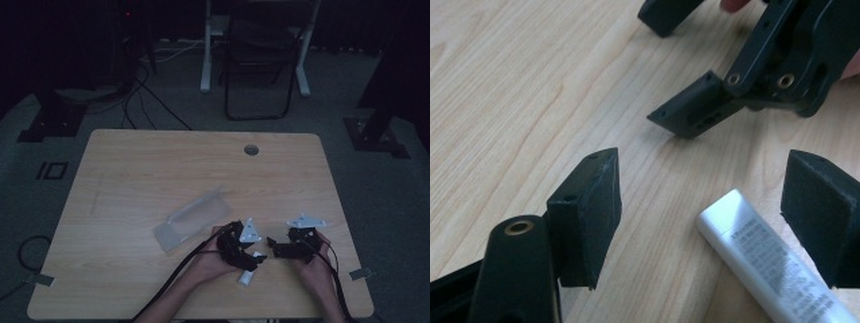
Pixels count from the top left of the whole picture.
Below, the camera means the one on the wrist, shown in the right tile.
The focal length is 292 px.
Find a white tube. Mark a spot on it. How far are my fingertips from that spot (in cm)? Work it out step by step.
Where the fingertips would meet: pixel (702, 178), depth ~ 11.2 cm
White tube: pixel (768, 269), depth ~ 10.1 cm
Forward = object depth - fingertip depth = 10.1 - 11.2 = -1.1 cm
Right of the fingertips ~ 2.2 cm
Down from the fingertips ~ 3.1 cm
Total distance = sqrt(forward**2 + right**2 + down**2) = sqrt((-1.1)**2 + 2.2**2 + 3.1**2) = 4.0 cm
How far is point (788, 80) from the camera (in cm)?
10.4
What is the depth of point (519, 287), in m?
0.050
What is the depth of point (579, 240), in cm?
6.8
